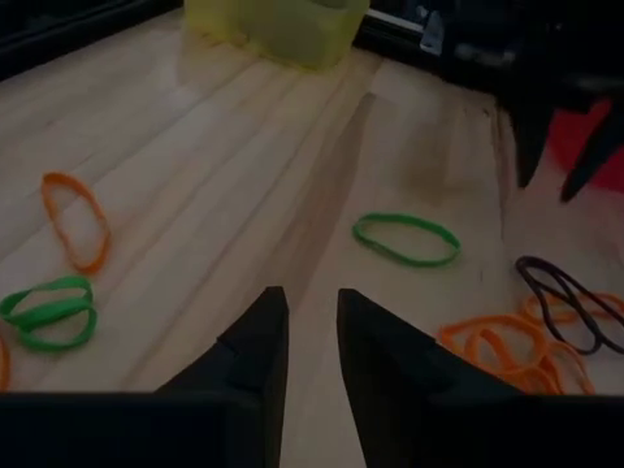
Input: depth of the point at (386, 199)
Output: About 311 millimeters.
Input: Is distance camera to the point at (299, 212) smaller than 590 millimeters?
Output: Yes.
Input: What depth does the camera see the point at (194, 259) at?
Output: About 226 millimeters.
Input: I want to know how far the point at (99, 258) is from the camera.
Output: About 209 millimeters.
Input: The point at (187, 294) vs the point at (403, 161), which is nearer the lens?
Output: The point at (187, 294).
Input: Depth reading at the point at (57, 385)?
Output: About 162 millimeters.
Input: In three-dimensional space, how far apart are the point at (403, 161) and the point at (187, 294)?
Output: About 219 millimeters.
